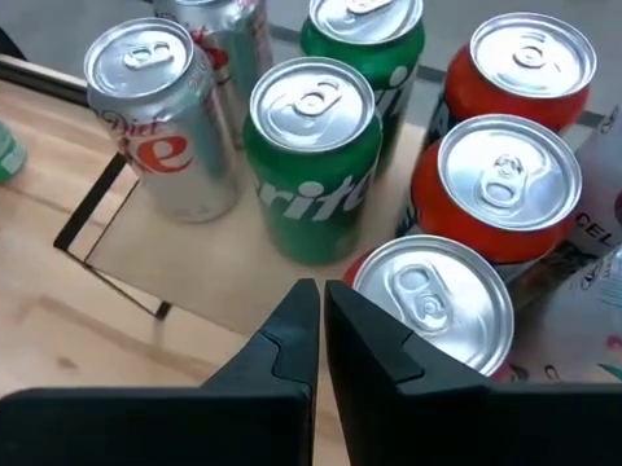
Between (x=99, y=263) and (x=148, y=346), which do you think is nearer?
(x=99, y=263)

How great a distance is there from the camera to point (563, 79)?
0.189 meters

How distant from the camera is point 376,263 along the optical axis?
154mm

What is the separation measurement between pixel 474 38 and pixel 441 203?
0.091 m

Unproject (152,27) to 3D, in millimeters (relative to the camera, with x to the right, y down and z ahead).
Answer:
(-80, -104, 207)

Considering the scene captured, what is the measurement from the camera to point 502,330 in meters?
0.141

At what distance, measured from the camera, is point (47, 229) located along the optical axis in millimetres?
461

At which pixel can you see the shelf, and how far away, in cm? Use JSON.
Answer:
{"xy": [201, 280], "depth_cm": 28.0}

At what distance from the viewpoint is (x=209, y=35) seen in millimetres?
228

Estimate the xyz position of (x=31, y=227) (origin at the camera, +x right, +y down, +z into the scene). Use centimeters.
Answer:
(-31.9, -0.7, 46.2)

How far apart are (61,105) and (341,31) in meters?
0.489

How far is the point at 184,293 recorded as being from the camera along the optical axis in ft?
0.907

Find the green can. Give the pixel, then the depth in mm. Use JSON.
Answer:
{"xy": [312, 154], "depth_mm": 175}

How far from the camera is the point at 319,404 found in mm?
381

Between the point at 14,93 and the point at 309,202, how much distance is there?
22.25 inches

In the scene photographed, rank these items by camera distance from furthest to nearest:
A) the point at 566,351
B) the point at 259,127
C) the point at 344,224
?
the point at 344,224
the point at 259,127
the point at 566,351

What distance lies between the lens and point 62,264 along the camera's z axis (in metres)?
0.443

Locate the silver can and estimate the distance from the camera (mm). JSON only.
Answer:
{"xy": [158, 117], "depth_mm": 199}

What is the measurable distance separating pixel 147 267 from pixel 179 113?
0.412 ft

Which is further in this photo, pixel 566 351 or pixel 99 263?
pixel 99 263
